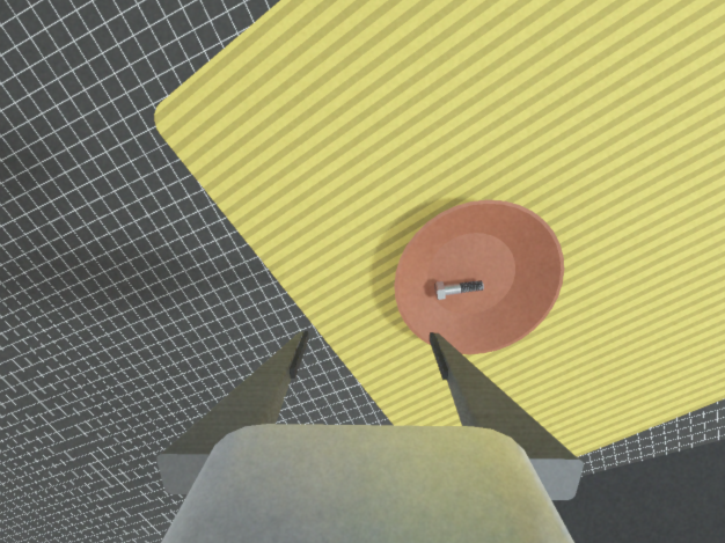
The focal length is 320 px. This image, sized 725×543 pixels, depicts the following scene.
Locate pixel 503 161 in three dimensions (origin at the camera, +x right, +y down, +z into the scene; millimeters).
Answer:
(116, -89, 260)

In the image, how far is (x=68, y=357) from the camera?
337 mm

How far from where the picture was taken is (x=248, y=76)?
0.241 meters

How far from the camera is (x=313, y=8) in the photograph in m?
0.225

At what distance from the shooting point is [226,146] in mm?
259

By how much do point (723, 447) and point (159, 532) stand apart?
194.6cm

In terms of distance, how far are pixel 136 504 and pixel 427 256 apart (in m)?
0.495

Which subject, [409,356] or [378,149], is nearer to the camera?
[378,149]

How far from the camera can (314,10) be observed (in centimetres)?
22.5

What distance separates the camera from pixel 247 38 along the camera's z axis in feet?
0.761

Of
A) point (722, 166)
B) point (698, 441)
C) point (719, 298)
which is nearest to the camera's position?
point (722, 166)

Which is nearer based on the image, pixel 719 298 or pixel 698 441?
pixel 719 298

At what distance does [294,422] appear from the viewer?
0.365 meters

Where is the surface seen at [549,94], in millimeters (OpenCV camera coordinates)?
(143, -135, 242)

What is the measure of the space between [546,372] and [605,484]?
154.9cm

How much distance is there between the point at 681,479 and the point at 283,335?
193.4 cm

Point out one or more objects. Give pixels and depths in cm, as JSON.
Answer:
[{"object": "plate", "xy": [490, 257], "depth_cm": 28.5}, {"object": "bolt", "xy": [456, 288], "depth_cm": 28.4}]

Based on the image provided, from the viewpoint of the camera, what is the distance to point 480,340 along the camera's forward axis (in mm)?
300
